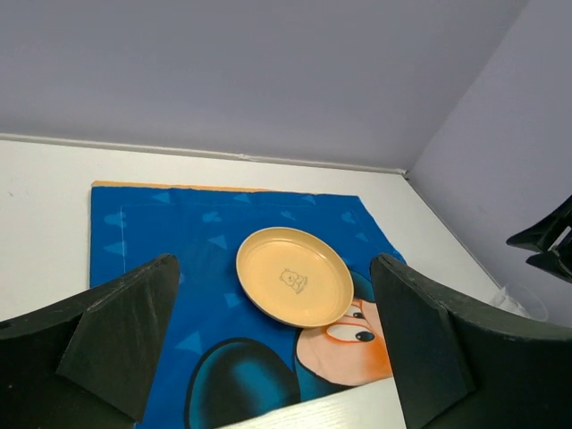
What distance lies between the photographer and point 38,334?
67 millimetres

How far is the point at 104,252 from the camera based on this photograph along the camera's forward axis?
0.494m

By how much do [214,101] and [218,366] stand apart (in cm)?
50.9

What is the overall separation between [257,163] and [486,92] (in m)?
0.606

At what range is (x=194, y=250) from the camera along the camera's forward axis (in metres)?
0.553

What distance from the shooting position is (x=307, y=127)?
837 millimetres

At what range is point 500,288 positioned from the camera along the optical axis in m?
0.799

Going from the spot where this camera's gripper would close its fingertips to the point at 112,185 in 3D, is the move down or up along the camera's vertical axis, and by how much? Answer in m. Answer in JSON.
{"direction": "up", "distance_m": 0.075}

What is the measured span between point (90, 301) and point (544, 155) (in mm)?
925

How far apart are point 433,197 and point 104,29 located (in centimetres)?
88.7

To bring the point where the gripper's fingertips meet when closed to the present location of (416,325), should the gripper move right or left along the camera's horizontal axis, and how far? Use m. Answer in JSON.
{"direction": "right", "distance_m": 0.042}

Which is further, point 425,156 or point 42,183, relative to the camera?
point 425,156

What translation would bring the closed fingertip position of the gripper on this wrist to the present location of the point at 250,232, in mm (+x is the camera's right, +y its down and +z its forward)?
(-62, 8, 477)

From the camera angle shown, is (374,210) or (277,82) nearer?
(277,82)

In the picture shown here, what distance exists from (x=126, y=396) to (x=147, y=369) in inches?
0.57

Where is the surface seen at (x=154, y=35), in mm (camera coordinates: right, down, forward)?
(-227, -311, 584)

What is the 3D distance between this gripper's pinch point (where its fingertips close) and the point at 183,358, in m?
0.338

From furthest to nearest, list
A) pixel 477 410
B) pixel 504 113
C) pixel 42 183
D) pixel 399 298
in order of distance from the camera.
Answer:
pixel 504 113 > pixel 42 183 > pixel 399 298 > pixel 477 410

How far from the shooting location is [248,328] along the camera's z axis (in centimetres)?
48.7

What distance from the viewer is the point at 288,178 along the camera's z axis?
0.811 m

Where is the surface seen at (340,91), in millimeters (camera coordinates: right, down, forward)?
(119, -291, 795)

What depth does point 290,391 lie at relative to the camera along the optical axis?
44.3 centimetres

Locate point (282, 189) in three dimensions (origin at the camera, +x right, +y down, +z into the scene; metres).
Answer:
(-0.012, -0.065, 0.770)

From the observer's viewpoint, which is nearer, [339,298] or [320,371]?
[320,371]

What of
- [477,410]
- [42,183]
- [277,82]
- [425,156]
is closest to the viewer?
[477,410]

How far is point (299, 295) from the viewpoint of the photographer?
0.560m

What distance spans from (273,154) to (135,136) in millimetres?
314
